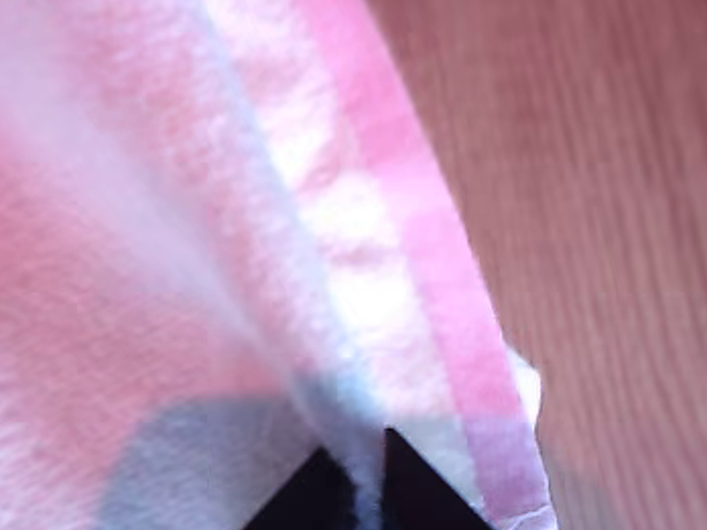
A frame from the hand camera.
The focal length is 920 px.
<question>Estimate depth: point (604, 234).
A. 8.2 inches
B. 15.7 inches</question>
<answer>A. 8.2 inches</answer>
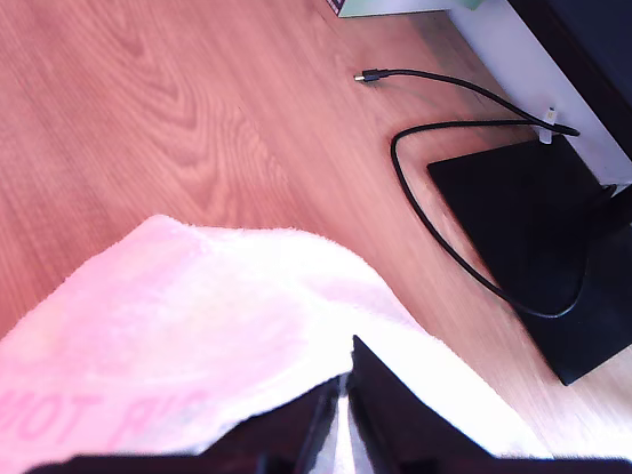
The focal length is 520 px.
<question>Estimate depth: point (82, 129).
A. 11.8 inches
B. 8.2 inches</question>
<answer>A. 11.8 inches</answer>
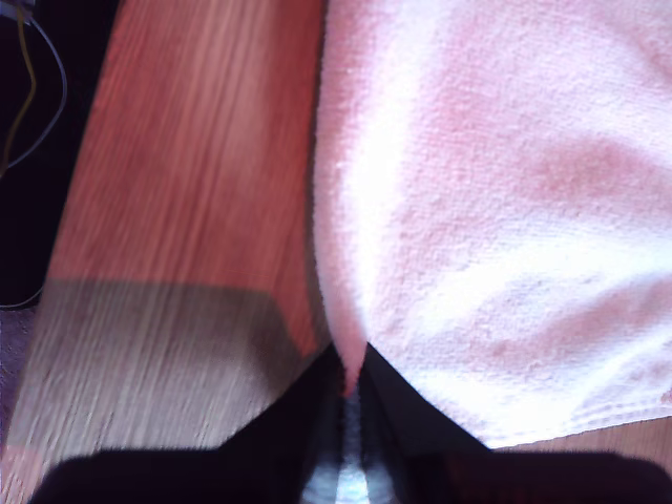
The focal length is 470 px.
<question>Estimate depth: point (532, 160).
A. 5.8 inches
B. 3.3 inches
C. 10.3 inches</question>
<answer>A. 5.8 inches</answer>
